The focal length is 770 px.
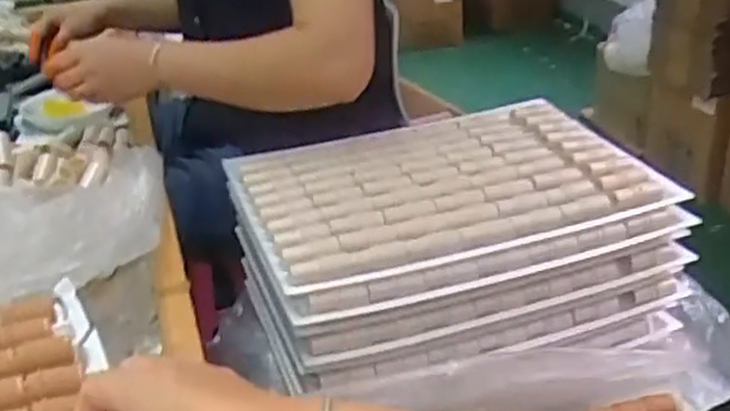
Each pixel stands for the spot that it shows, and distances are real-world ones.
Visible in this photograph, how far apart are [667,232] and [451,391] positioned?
0.979 feet

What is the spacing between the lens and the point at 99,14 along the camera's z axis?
1.211 metres

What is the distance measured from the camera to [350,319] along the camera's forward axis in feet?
2.383

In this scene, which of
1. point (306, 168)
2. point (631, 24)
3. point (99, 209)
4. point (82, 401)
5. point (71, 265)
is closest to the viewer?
point (82, 401)

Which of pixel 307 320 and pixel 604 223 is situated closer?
pixel 307 320

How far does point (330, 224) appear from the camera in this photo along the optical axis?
2.555ft

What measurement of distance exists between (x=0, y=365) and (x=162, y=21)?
878 millimetres

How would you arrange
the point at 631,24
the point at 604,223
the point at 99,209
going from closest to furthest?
the point at 99,209 → the point at 604,223 → the point at 631,24

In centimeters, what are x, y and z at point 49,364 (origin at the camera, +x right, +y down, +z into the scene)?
(-20.2, 10.2, 49.1)

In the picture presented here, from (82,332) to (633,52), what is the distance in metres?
2.188

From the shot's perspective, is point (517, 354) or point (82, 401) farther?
point (517, 354)

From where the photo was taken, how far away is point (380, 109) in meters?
1.105

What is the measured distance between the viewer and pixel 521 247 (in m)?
0.774

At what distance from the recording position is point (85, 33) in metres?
1.210

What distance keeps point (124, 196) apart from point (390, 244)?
25.9 centimetres

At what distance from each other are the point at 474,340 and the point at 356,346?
133mm

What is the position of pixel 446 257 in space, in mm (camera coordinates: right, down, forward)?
(79, 50, 748)

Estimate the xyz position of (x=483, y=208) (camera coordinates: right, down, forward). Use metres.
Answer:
(0.124, 0.004, 0.803)

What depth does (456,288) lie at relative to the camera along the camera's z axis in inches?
29.87

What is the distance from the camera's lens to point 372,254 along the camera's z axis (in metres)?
0.738

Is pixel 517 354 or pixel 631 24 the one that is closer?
pixel 517 354

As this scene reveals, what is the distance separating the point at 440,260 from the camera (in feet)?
2.453

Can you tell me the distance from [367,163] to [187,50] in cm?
25.3
